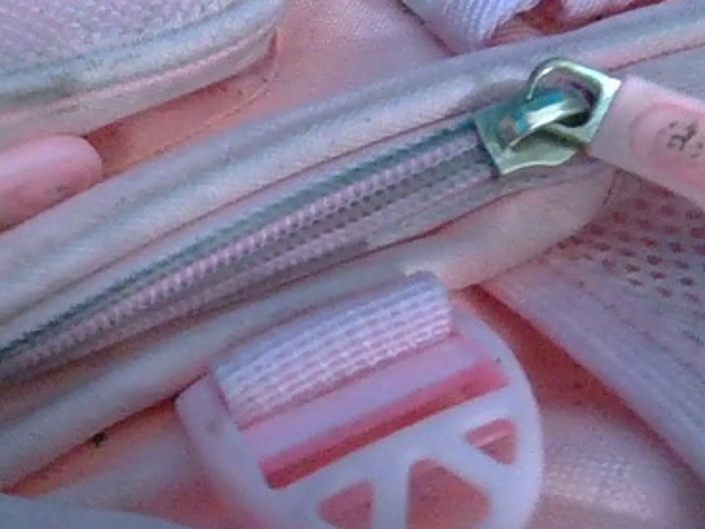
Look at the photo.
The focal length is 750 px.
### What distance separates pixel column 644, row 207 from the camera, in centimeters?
Somewhere near 10.1 centimeters.

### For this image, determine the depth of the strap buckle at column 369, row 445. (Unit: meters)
It's 0.075 meters away.

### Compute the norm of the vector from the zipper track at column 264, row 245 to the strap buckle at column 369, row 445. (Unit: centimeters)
Looks like 2.5 centimeters.

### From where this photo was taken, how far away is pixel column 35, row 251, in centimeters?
Looks like 7.7 centimeters.

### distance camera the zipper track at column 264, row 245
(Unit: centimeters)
Estimated at 8.3 centimeters.

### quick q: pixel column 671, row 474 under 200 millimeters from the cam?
yes

